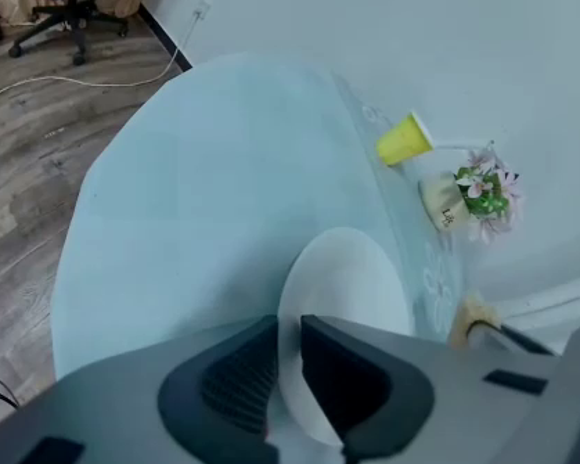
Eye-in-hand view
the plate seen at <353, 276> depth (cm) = 16
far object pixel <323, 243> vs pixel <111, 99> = pixel <111, 99>
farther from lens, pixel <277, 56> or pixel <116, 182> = pixel <277, 56>
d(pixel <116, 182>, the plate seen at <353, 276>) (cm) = 16
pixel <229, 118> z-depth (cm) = 13
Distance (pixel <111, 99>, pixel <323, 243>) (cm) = 115
